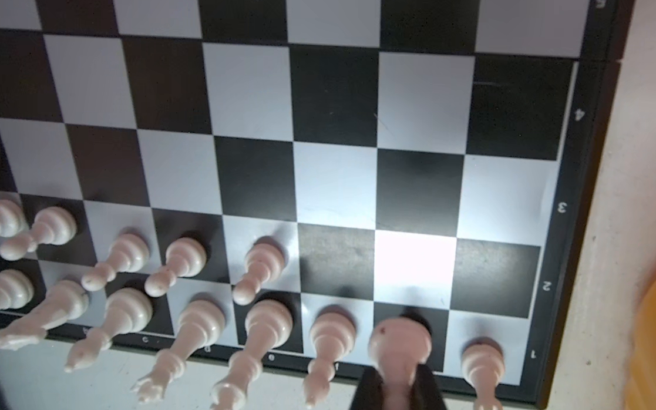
Input: Depth of the white pawn at <398, 349> from the viewer in centimeters? Answer in JSON.
Output: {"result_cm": 9.8}
Input: How far back from the lens is the spot at pixel <632, 98> in centimeters? Answer in JSON.
Output: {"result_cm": 12.3}
Input: the depth at the spot at pixel <550, 143> in centimeters? Answer in JSON.
Output: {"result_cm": 12.3}
Input: How distant is the spot at pixel <550, 143> from the white pawn at <398, 349> in centimeters? Answer in JSON.
Output: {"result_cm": 8.2}
Input: How distant is the spot at pixel <318, 368> from the spot at pixel <59, 285> in centimeters? Answer in JSON.
Output: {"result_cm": 12.9}
Input: Checking: how far is the spot at pixel <622, 85> from my camera right now in centimeters? Answer in JSON.
Output: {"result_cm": 12.2}
Input: how far is the spot at pixel <622, 85> from the spot at pixel <176, 257> in real life
[centimeters] Answer in JSON.
Output: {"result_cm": 18.2}
Input: Depth reading at the spot at pixel <176, 257> in centimeters? Answer in JSON.
Output: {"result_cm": 17.5}
